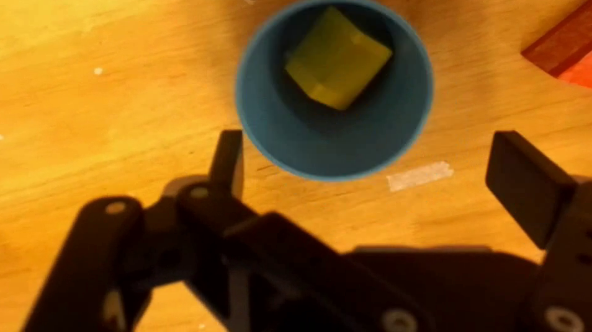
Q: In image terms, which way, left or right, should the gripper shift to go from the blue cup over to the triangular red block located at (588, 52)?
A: Right.
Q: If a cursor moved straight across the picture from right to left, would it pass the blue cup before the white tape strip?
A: No.
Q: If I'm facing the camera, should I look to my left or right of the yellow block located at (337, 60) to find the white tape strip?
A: Left.
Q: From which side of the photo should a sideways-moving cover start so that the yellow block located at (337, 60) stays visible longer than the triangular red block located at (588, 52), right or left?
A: Right.
